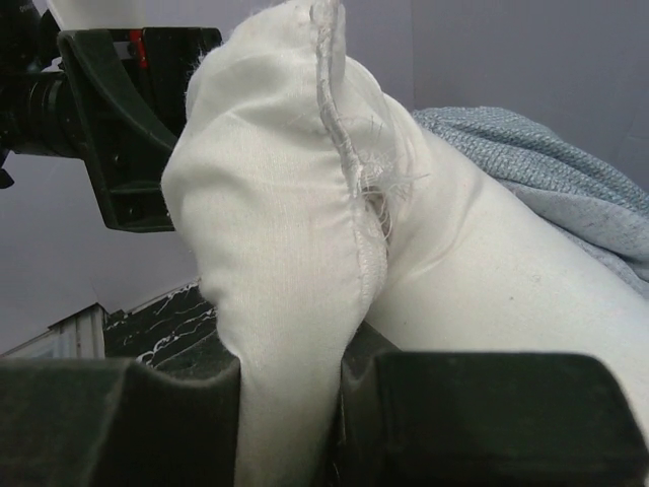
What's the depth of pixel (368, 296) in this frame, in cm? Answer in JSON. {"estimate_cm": 9.5}
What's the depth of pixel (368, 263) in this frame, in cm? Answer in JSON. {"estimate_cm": 9.6}
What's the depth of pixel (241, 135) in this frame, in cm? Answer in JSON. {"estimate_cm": 9.6}
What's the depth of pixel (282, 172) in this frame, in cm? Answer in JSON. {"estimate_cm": 9.5}
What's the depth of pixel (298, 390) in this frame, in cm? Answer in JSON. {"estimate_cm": 8.3}
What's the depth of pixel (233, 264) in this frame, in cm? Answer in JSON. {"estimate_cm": 9.1}
